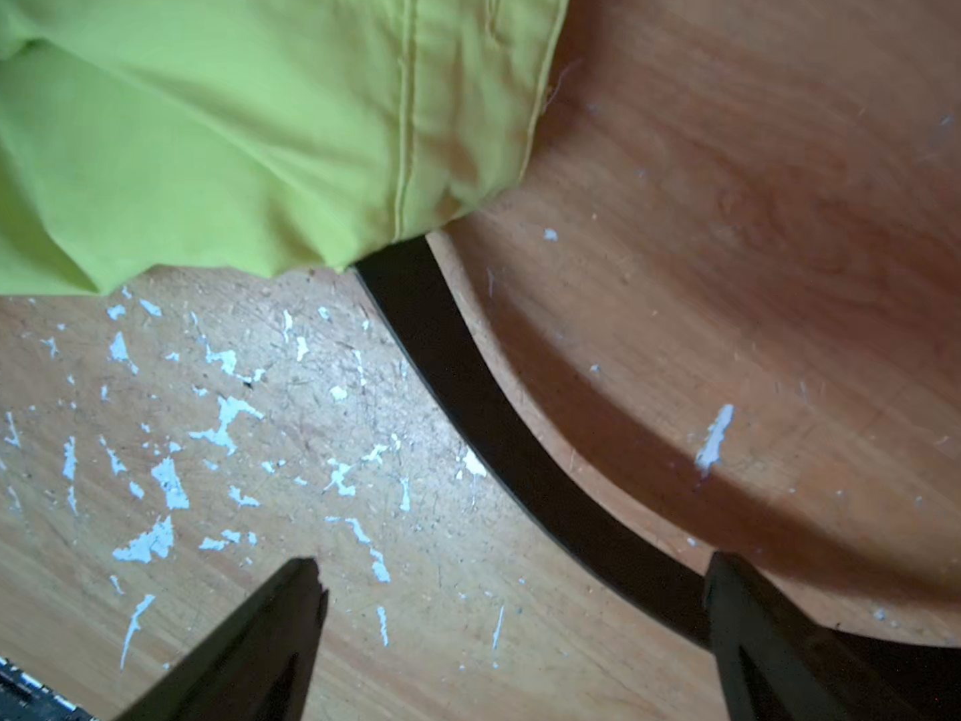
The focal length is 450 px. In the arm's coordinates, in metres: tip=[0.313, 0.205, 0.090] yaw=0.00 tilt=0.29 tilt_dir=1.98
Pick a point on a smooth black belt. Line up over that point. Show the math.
Smooth black belt: pixel (489, 420)
Where the gripper would land: (541, 429)
Error right in the picture ≈ -0.018 m
Error up in the picture ≈ 0.006 m
Picture right, in the arm's axes = (cos(yaw), sin(yaw)) = (cos(0.00), sin(0.00)) = (1.000, 0.000)
Picture up, in the arm's axes = (-sin(yaw), cos(yaw)) = (0.000, 1.000)
Move = error right × picture right + error up × picture up = -0.018 × (1.000, 0.000) + 0.006 × (0.000, 1.000) = (-0.018, 0.006) m
New position = tip + move = (0.313, 0.205) + (-0.018, 0.006) = (0.295, 0.211) m
Distance to move = √((-0.018)² + 0.006²) = 0.019 m
Lined up already (within 0.02 m)? 0.019 < 0.02, so yes
